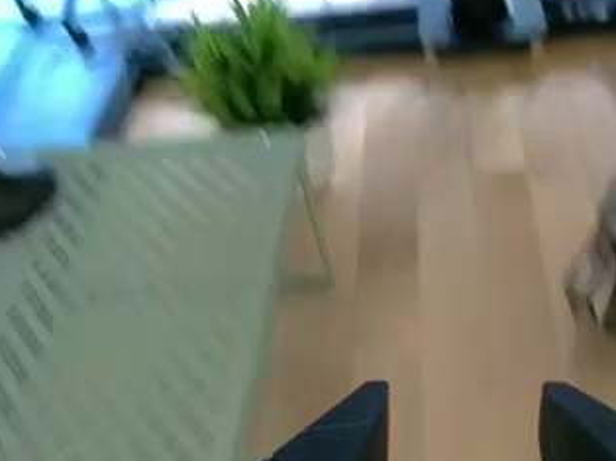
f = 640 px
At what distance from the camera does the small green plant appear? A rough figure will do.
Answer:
The camera is separated from the small green plant by 0.45 metres.
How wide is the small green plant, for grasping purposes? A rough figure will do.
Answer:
The small green plant has a width of 0.09 metres.
